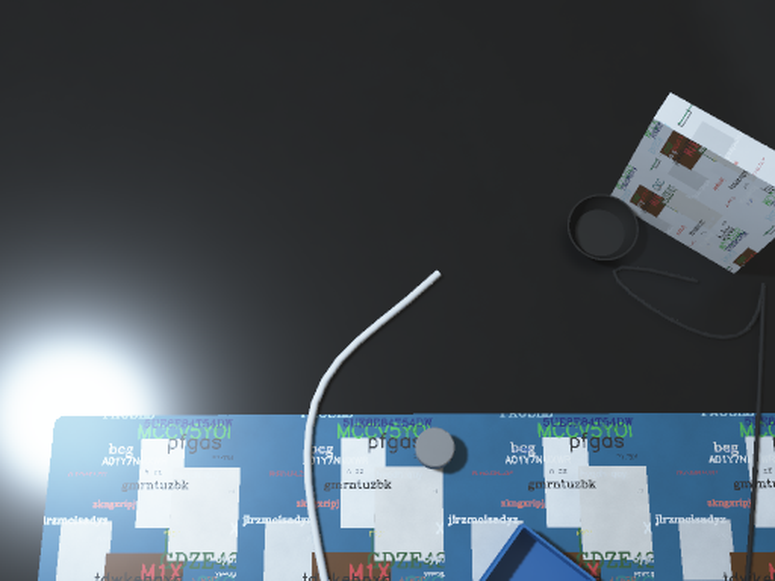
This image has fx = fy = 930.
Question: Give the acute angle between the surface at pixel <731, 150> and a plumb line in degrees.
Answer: 89°

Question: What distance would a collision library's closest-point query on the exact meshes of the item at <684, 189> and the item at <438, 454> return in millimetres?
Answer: 260 mm

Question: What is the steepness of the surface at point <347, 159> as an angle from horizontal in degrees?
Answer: 0°

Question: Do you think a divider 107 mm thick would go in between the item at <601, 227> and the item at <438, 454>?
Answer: Yes

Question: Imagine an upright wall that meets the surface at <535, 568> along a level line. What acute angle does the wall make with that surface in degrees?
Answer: 90°

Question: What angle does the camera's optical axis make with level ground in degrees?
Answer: 73°

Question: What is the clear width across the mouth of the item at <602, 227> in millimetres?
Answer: 59 mm

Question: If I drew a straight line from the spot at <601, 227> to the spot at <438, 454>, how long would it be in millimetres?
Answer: 253 mm

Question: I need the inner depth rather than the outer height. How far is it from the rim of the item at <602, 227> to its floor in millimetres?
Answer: 14 mm

